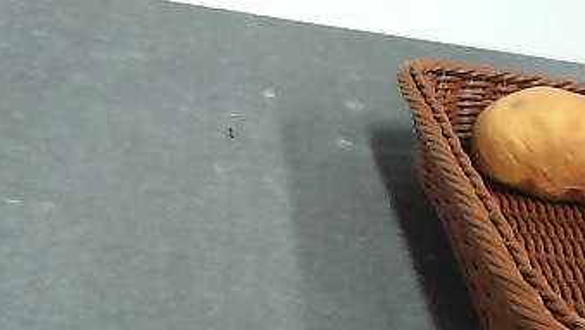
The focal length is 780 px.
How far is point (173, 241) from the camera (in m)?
0.389
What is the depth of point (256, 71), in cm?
60.7
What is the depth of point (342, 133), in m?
0.530
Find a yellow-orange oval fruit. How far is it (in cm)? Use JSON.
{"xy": [553, 144], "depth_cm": 43.0}
